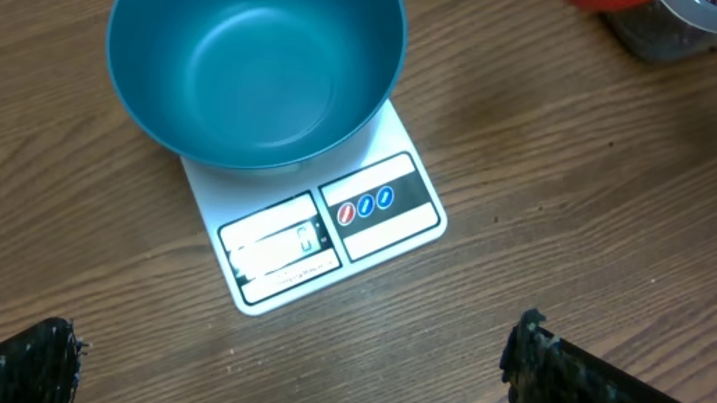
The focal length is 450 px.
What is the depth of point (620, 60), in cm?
35.1
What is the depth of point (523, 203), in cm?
31.9
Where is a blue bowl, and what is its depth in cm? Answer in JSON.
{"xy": [257, 27], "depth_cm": 31.7}
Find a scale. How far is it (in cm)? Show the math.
Position in the image: (316, 218)
Endpoints: (211, 240), (419, 157)
Size in the image = √((419 - 211)² + (240 - 157)²) = 224 px
Physical size ≈ 15.1 cm
Distance = focal length × physical size / size in the image = 450 × 15.1 / 224 = 30.3 cm
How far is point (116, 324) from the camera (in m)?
0.30
